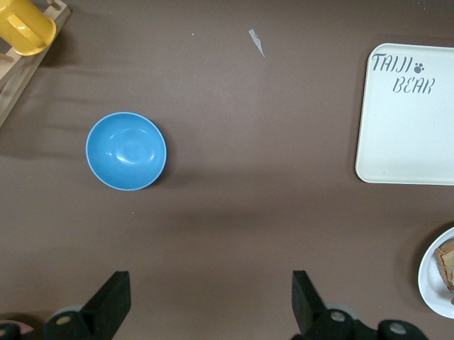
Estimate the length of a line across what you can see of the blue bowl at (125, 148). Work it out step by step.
Actual span ≈ 13.4 cm
Opposite edges: (126, 112), (126, 190)
Span in pixels = 190 - 112 = 78 px
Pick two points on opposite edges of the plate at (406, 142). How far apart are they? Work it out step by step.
Actual span ≈ 26.8 cm
Opposite edges: (404, 183), (407, 44)
Span in pixels = sqrt((407 - 404)^2 + (183 - 44)^2) = 139 px
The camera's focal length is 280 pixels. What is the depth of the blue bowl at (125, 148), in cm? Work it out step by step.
Depth = focal length * actual span / span in pixels = 280 * 13.4 / 78 = 48.1 cm
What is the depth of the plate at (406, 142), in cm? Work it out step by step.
Depth = focal length * actual span / span in pixels = 280 * 26.8 / 139 = 54.0 cm
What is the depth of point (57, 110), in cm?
49.7
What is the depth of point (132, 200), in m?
0.534
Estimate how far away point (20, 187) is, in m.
0.516
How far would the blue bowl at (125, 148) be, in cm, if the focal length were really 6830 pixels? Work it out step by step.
Depth = focal length * actual span / span in pixels = 6830 * 13.4 / 78 = 1173.4 cm
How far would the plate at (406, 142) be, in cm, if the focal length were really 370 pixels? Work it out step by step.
Depth = focal length * actual span / span in pixels = 370 * 26.8 / 139 = 71.3 cm
